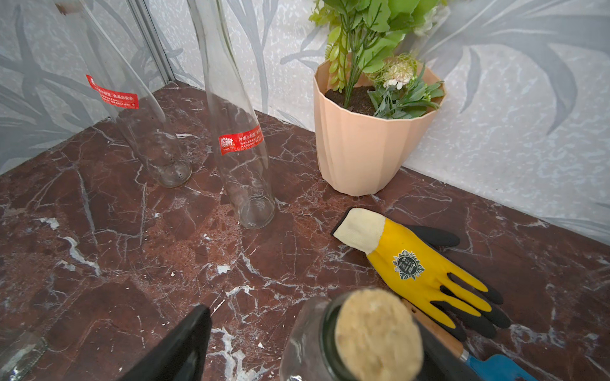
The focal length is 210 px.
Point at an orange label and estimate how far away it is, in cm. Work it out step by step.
Pixel: (244, 140)
Opposite edges: (220, 146), (262, 134)
Apparent span = √((262 − 220)² + (146 − 134)²) = 44 px
Actual span ≈ 5.2 cm
Depth = focal length × actual span ÷ apparent span = 210 × 5.2 ÷ 44 = 24.8 cm
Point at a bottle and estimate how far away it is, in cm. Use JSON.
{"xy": [132, 106], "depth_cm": 31.7}
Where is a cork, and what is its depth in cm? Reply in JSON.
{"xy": [378, 339], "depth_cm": 5.7}
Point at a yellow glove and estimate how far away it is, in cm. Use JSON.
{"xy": [416, 271], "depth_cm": 32.5}
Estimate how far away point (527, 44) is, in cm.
30.0
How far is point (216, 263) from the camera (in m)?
0.350
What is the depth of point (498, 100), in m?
0.354
